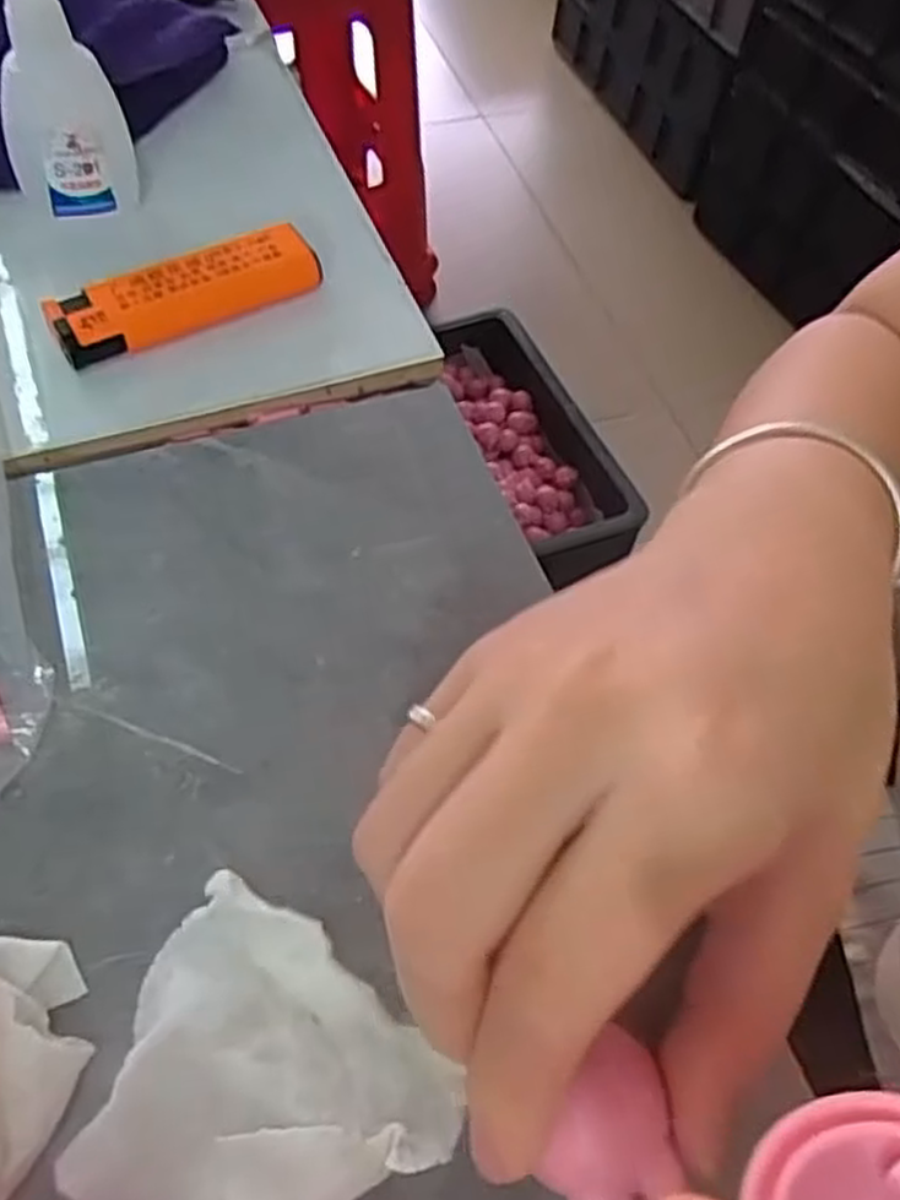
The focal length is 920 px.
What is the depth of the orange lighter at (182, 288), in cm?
27.3
